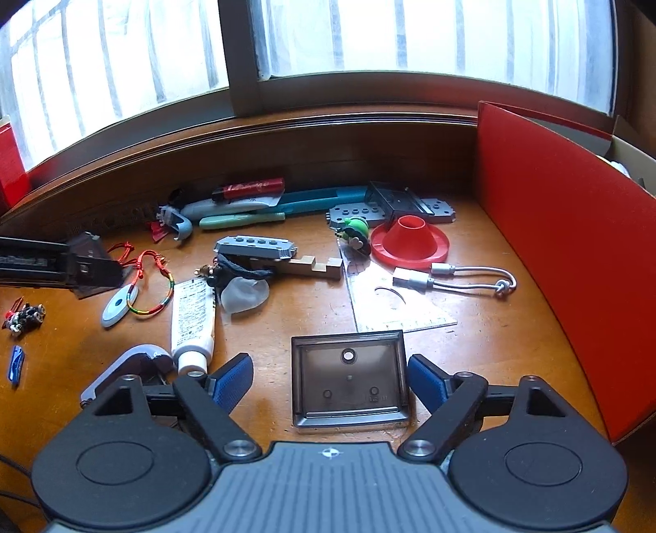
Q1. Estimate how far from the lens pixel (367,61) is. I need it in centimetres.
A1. 44.0

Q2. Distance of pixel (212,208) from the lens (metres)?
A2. 0.318

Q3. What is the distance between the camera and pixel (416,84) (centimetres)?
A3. 35.0

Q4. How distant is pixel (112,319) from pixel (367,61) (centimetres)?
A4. 55.2

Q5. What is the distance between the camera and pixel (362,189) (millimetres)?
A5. 329

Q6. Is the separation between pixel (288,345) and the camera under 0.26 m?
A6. yep

